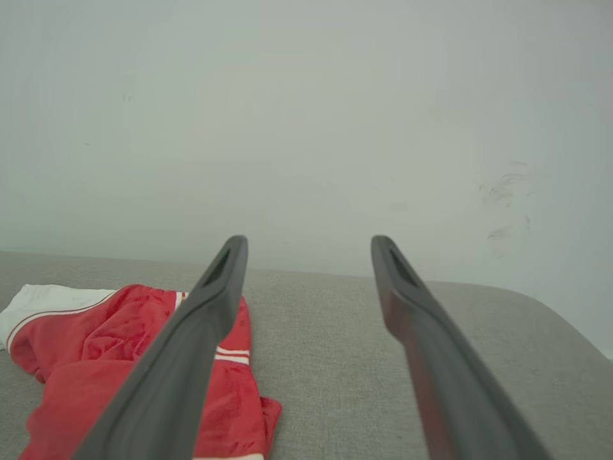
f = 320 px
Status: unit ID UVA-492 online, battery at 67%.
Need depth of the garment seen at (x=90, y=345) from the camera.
9.8 inches
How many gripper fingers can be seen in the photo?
Two gripper fingers can be seen.
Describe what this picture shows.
Two grey gripper fingers reach over a grey surface with a crumpled red and white piece of clothing on the left and a plain pale wall behind.
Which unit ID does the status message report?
UVA-492
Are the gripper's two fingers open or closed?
Open
